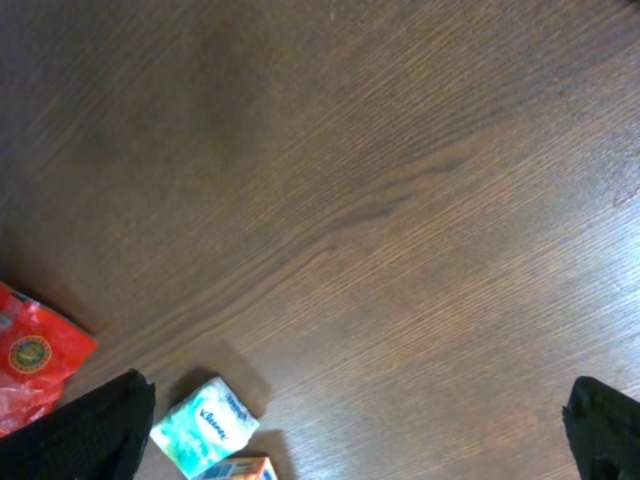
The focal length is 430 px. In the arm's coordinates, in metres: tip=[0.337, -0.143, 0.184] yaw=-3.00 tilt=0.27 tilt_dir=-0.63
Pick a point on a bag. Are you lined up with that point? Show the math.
Bag: pixel (22, 348)
Where the gripper would land: (417, 223)
Gap right in the image ≈ -0.308 m
Gap up in the image ≈ -0.110 m
Image right, in the arm's axes = (cos(yaw), sin(yaw)) = (cos(-3.00), sin(-3.00)) = (-0.990, -0.141)
Image up, in the arm's axes = (-sin(yaw), cos(yaw)) = (0.141, -0.990)
Move = gap right × image right + gap up × image up = -0.308 × (-0.990, -0.141) + (-0.110) × (0.141, -0.990) = (0.289, 0.152) m
Goal = tip + move = (0.337, -0.143) + (0.289, 0.152) = (0.626, 0.009) m
Length of the move = √(0.289² + 0.152²) = 0.327 m
Lined up (within 0.02 m)? 0.327 ≥ 0.02, so no
